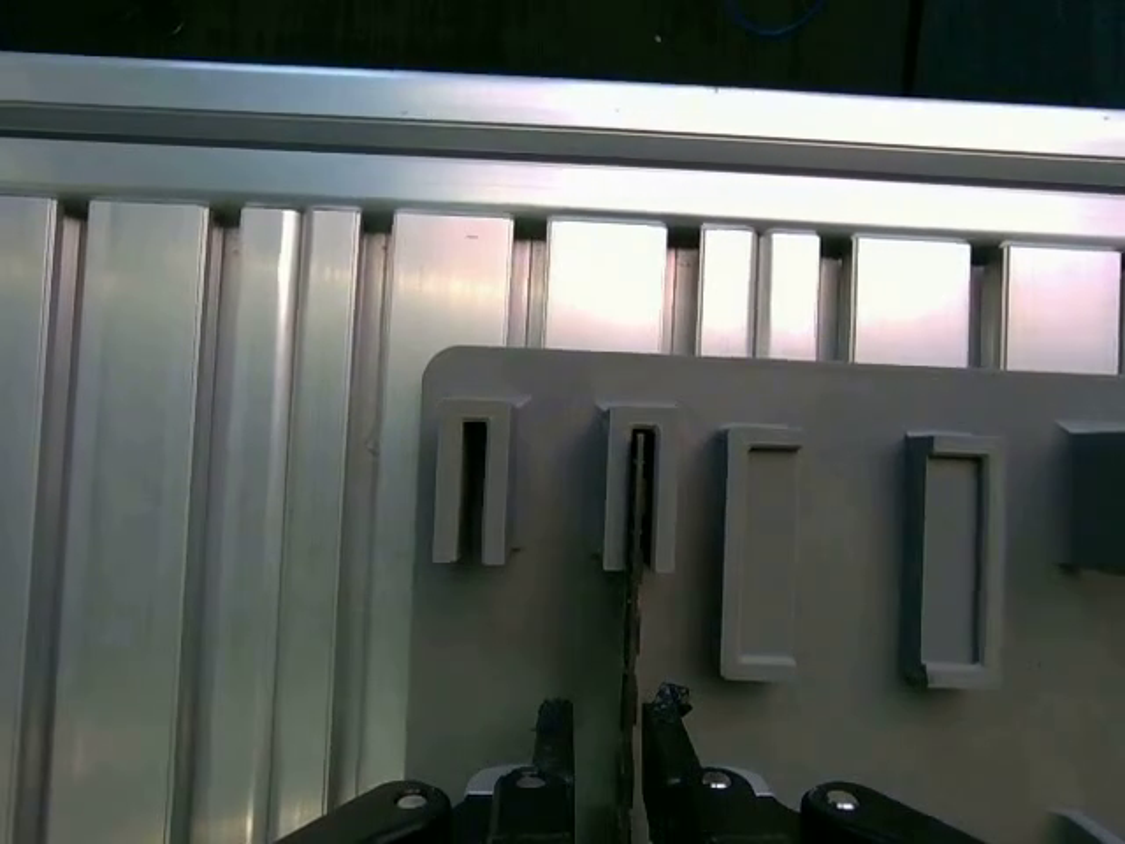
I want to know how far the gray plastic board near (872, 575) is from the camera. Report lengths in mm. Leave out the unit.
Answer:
169
